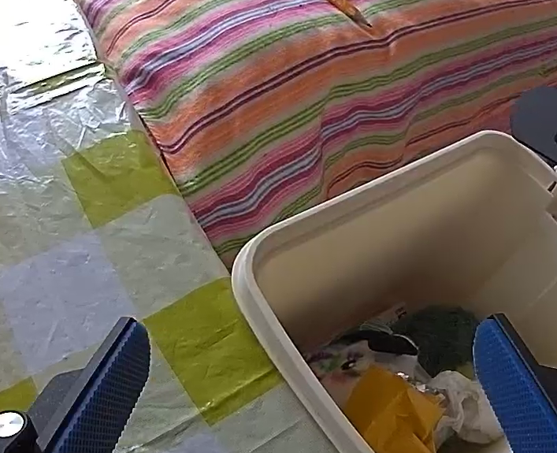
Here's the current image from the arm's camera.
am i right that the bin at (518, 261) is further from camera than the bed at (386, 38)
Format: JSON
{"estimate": false}

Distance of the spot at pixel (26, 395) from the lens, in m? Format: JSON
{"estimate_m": 0.176}

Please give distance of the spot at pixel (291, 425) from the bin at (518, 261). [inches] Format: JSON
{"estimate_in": 8.7}

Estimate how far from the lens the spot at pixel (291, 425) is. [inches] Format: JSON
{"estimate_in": 7.2}

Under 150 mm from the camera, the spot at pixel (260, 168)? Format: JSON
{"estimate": false}

